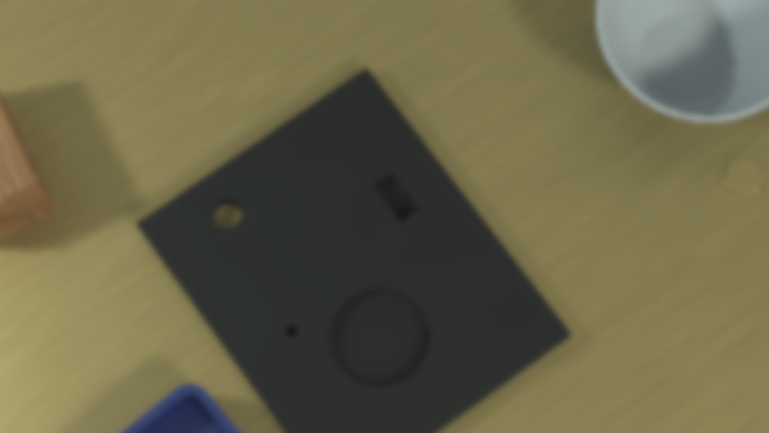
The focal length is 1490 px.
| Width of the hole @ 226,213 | 1.5 centimetres |
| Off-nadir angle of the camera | 17 degrees |
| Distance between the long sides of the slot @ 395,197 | 1.1 centimetres |
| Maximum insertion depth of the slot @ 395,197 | 0.8 centimetres |
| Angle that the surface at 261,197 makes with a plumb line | 90 degrees |
